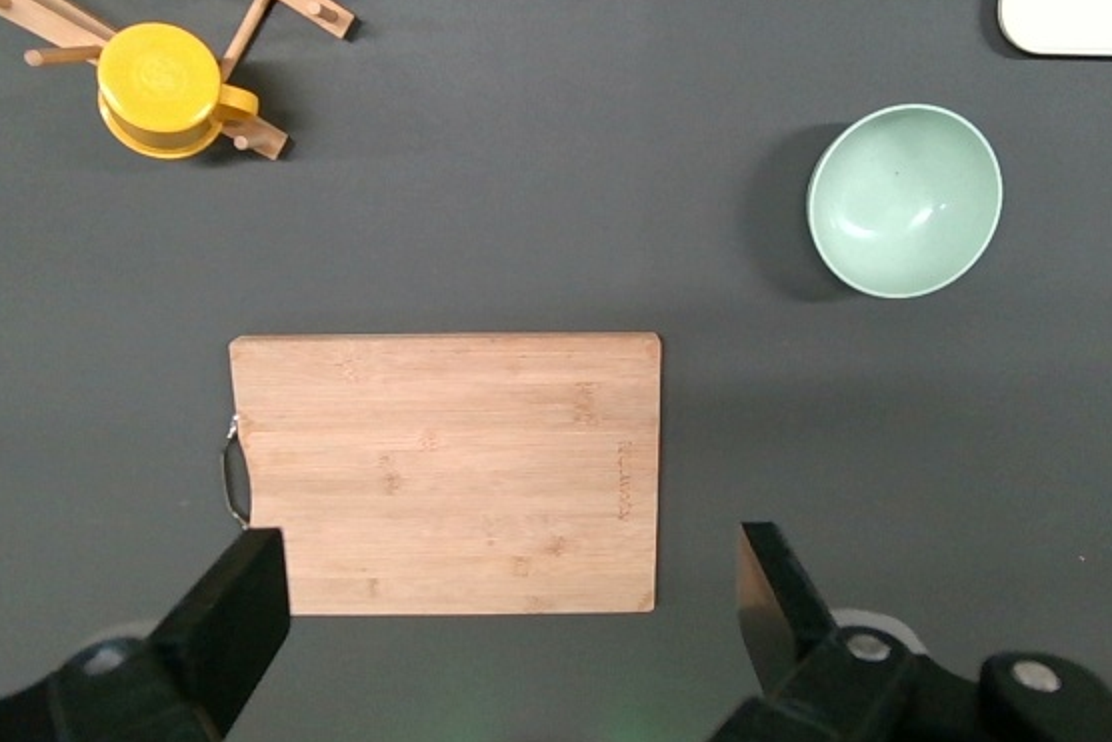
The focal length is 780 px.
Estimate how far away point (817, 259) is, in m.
0.595
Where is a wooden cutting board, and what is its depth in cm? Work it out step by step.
Pixel: (435, 473)
Edges: (248, 476), (656, 472)
Size in pixels = √((656 − 248)² + (476 − 472)²) = 408 px
Physical size ≈ 32.5 cm
Depth = focal length × physical size ÷ size in pixels = 780 × 32.5 ÷ 408 = 62.1 cm
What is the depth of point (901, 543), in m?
0.648
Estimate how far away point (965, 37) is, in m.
0.561
